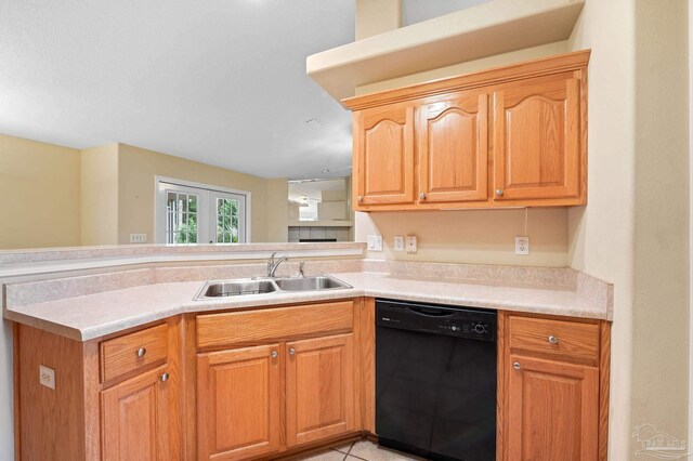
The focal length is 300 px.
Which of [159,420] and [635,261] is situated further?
[159,420]

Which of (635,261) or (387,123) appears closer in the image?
(635,261)

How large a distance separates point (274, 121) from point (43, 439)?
3.40 meters

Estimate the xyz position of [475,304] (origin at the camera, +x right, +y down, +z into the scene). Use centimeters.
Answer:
(58, 33, 138)

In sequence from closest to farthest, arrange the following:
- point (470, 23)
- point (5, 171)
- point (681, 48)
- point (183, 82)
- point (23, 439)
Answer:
1. point (681, 48)
2. point (23, 439)
3. point (470, 23)
4. point (183, 82)
5. point (5, 171)

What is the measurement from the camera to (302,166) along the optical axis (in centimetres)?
594

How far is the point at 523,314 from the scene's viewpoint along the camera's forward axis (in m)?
1.32

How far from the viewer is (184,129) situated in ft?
12.8

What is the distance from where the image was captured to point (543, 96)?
1.53 m

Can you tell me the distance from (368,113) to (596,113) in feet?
3.76

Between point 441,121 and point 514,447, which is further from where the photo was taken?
point 441,121

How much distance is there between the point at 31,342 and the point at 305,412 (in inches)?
46.6

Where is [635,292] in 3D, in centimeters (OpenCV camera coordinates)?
(99, 21, 104)

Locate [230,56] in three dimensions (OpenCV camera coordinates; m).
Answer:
(-0.94, -1.40, 2.46)

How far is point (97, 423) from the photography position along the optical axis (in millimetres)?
1065

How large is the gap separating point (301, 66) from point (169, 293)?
6.91ft

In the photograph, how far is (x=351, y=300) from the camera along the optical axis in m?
1.62

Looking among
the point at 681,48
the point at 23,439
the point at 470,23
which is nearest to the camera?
the point at 681,48

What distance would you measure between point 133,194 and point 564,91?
16.9 ft

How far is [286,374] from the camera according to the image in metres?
1.49

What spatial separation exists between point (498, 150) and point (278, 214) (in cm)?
583

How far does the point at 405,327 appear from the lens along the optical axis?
1.51 meters

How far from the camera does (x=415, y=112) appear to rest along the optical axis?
5.91 ft
